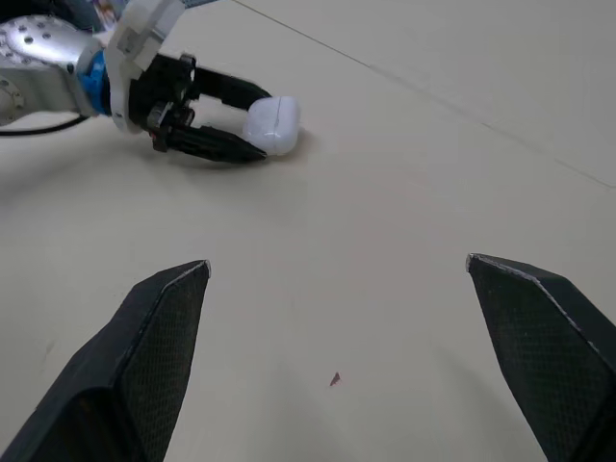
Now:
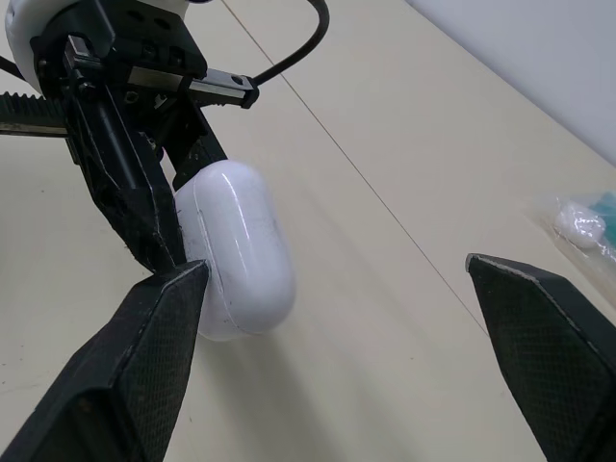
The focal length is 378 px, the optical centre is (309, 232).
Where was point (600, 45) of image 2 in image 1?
out of view
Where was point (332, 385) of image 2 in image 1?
[429, 259]
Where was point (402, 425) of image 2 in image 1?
hidden
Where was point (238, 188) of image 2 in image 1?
moved
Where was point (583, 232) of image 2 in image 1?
out of view
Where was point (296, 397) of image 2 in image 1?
[391, 275]
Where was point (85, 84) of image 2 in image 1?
moved
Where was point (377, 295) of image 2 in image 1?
[461, 177]
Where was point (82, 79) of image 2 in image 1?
moved
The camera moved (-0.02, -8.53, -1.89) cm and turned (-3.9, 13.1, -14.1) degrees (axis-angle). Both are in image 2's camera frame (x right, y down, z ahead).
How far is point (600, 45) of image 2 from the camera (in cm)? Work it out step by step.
Same point in image 1: out of view, so can't triangulate
Depth ≈ 50.9 cm
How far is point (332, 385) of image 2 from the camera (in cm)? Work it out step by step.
Same point in image 1: (429, 259)
Lens distortion: small
Without the rotation = (429, 259) rotated by (3.9, -13.1, 14.1) degrees = (333, 250)
Disparity in y = 250 - 385 = -135 px
Pixels from centre = 250 - 232 = 18 px
Depth = (focal length × move down - pixels from centre × move ahead) / disparity = (378 × (-8.53) - 18 × (-1.89)) / (-135) = (-3224.34 - (-34.02)) / (-135) = -3190.32 / (-135) = 23.6 cm
